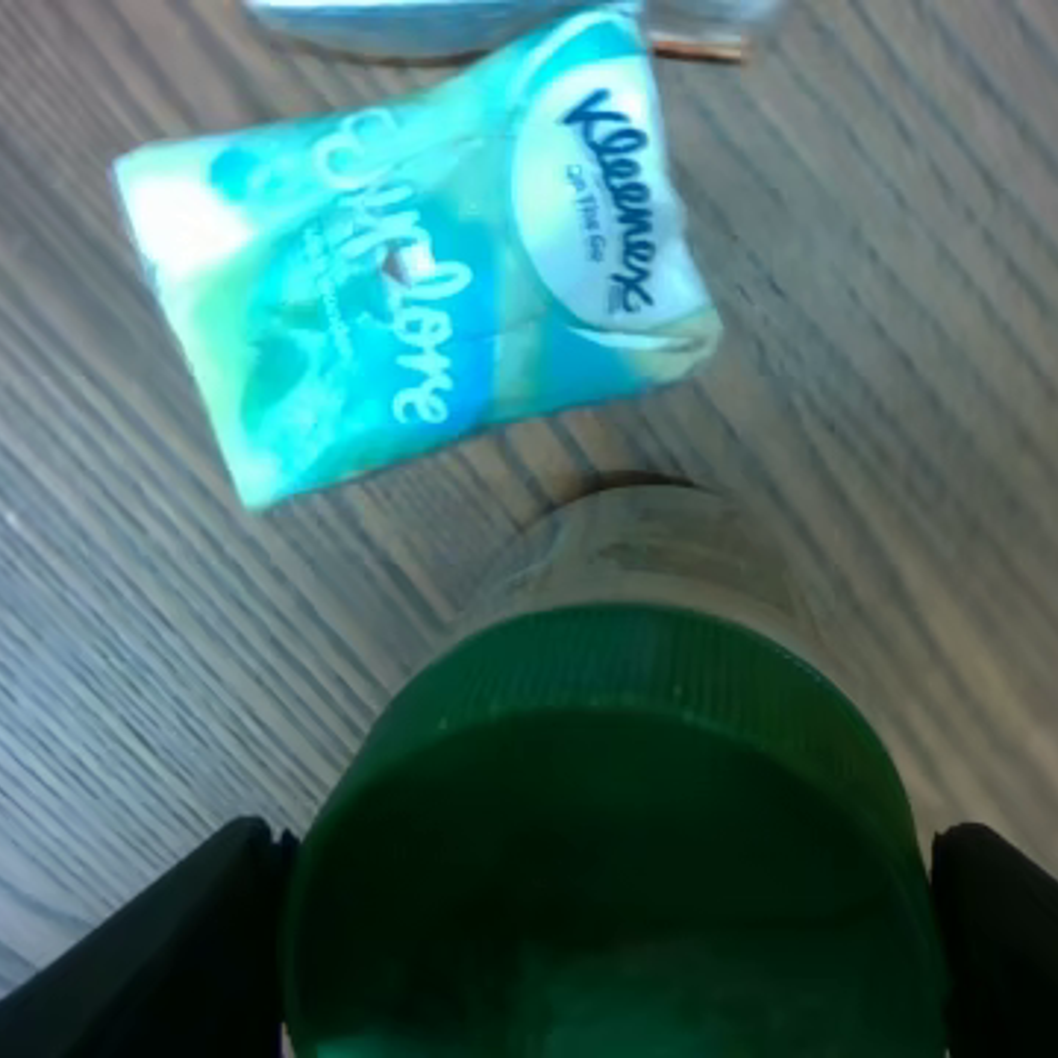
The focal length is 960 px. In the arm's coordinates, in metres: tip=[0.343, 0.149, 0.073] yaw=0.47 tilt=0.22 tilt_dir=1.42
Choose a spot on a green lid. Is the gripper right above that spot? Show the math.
Green lid: at (609, 877)
Where the gripper would land: (636, 874)
Gap right in the picture ~ -0.004 m
Gap up in the picture ~ 0.010 m
Picture right, in the arm's axes = (cos(yaw), sin(yaw)) = (cos(0.47), sin(0.47)) = (0.892, 0.453)
Picture up, in the arm's axes = (-sin(yaw), cos(yaw)) = (-0.453, 0.892)
Move = gap right * picture right + gap up * picture up = -0.004 * (0.892, 0.453) + 0.010 * (-0.453, 0.892) = (-0.008, 0.007) m
Target = tip + move = (0.343, 0.149) + (-0.008, 0.007) = (0.335, 0.156) m
Length of the move = sqrt((-0.008)**2 + 0.007**2) = 0.011 m
Lined up (within 0.02 m)? 0.011 < 0.02, so yes
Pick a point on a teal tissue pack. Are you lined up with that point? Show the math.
Teal tissue pack: at (421, 268)
Where the gripper would land: (636, 874)
Gap right in the picture ~ -0.023 m
Gap up in the picture ~ 0.059 m
Picture right, in the arm's axes = (cos(yaw), sin(yaw)) = (cos(0.47), sin(0.47)) = (0.892, 0.453)
Picture up, in the arm's axes = (-sin(yaw), cos(yaw)) = (-0.453, 0.892)
Move = gap right * picture right + gap up * picture up = -0.023 * (0.892, 0.453) + 0.059 * (-0.453, 0.892) = (-0.047, 0.042) m
Target = tip + move = (0.343, 0.149) + (-0.047, 0.042) = (0.296, 0.191) m
Length of the move = sqrt((-0.047)**2 + 0.042**2) = 0.063 m
Lined up (within 0.02 m)? 0.063 >= 0.02, so no
